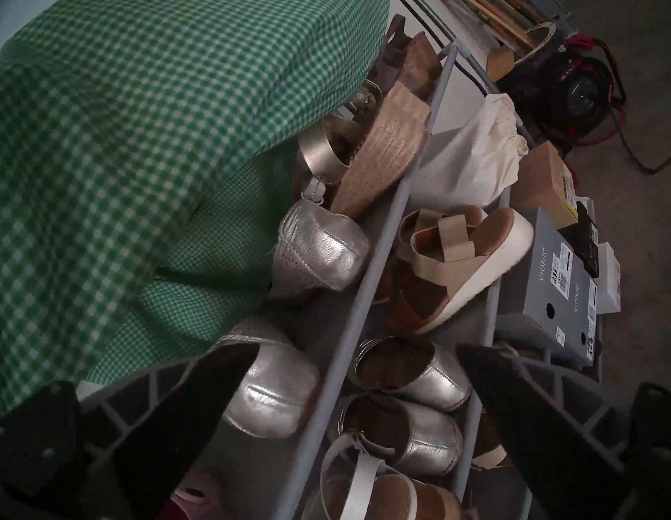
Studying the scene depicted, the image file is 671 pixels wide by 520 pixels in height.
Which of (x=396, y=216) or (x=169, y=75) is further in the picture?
(x=396, y=216)

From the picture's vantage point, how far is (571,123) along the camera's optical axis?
1004mm

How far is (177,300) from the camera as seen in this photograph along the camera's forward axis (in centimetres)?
40.9

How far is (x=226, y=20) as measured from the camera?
16.6 cm

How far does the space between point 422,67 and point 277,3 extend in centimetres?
34.7

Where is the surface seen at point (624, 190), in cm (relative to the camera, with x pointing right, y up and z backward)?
(88.6, 21.9, -79.0)

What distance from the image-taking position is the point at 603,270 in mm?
605

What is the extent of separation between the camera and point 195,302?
0.420 m

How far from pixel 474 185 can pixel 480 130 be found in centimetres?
8.7

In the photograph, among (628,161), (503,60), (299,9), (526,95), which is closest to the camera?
(299,9)

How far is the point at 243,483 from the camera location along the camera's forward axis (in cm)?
23.6

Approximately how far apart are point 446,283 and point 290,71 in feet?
0.927

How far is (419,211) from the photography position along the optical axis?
0.477 meters

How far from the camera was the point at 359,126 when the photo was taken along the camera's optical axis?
1.142ft

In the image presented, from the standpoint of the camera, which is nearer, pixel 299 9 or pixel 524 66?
pixel 299 9

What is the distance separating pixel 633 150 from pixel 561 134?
0.291m

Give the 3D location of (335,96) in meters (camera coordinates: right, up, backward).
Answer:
(-0.001, 0.136, -0.250)

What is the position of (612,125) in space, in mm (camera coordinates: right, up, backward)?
(1019, 505, -935)

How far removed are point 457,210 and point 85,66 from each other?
1.498ft

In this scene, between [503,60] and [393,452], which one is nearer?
[393,452]

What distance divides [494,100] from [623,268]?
2.033 feet

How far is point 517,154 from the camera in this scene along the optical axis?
0.465 meters

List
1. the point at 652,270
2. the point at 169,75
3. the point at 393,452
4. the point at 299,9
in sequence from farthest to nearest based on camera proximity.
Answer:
the point at 652,270 → the point at 393,452 → the point at 299,9 → the point at 169,75
